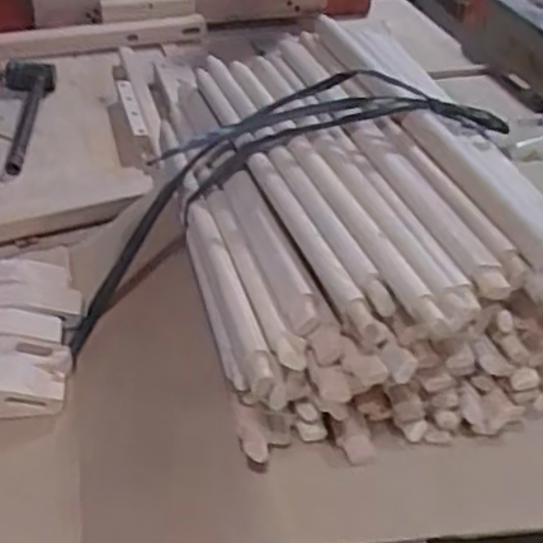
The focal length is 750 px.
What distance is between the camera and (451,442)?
62.1 centimetres

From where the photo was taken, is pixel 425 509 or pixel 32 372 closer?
pixel 425 509

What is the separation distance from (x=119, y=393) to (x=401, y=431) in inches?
10.06

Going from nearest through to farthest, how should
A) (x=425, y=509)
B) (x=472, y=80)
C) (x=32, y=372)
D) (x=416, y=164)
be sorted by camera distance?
(x=425, y=509) < (x=416, y=164) < (x=32, y=372) < (x=472, y=80)

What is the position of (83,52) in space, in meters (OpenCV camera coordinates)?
(-0.317, -0.368, 1.226)

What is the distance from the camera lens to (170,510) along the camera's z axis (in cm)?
58.2

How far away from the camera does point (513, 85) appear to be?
1373mm

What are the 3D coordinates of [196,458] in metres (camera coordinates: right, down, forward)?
(-0.060, 0.149, 0.600)

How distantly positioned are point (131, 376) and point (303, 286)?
0.24 metres

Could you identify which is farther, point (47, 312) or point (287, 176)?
point (47, 312)

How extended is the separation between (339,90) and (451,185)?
141 millimetres

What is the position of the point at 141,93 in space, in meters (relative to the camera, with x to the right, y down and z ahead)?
(-0.197, -0.270, 1.110)

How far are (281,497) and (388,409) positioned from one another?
0.12 m

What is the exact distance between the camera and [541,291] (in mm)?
539

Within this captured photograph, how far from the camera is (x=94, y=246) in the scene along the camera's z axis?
0.87 meters

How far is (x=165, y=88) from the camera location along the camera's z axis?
44.13 inches

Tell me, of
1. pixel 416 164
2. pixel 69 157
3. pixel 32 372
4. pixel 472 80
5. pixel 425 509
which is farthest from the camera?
pixel 472 80

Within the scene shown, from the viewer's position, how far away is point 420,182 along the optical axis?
0.60 meters

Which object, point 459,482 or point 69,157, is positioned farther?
point 69,157

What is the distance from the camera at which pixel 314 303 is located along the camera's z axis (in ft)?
1.70

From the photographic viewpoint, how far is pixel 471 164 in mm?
619

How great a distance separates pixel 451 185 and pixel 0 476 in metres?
0.47

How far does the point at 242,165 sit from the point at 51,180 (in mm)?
428
